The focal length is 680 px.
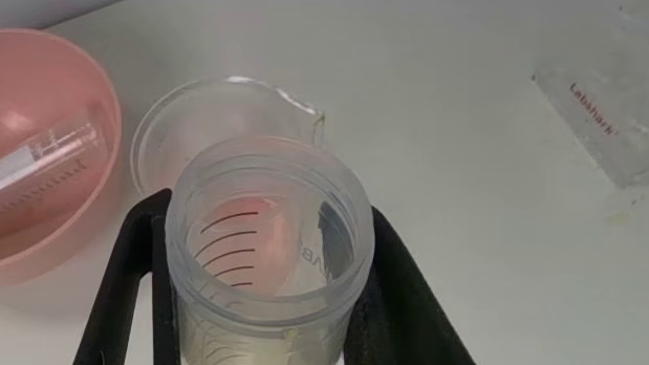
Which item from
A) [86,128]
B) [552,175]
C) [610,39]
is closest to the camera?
[86,128]

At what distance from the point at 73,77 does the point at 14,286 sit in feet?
0.418

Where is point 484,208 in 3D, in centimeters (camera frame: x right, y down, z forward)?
(8.7, 1.6, 40.4)

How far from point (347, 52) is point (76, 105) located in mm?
179

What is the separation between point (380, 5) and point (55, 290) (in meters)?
0.282

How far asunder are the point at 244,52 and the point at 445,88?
0.424 feet

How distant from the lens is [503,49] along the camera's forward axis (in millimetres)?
461

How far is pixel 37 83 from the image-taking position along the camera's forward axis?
0.379 meters

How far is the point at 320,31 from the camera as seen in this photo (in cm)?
46.6

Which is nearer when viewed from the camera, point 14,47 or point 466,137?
point 14,47

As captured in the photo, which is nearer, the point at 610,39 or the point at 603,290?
the point at 603,290

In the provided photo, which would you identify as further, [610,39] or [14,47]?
[610,39]

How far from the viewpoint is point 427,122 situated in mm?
432

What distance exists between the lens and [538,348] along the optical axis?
365mm

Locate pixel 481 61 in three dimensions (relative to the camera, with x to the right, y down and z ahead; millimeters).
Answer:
(94, -74, 456)

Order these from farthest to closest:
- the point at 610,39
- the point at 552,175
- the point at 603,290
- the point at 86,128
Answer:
1. the point at 610,39
2. the point at 552,175
3. the point at 603,290
4. the point at 86,128

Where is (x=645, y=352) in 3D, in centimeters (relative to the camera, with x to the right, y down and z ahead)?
(15.7, 8.6, 36.7)

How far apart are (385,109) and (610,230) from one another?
0.464ft

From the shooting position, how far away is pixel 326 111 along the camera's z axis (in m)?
0.434

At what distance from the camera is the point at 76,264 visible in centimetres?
38.0

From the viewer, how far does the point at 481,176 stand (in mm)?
414

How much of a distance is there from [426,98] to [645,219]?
0.137 meters

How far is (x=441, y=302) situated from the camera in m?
0.375
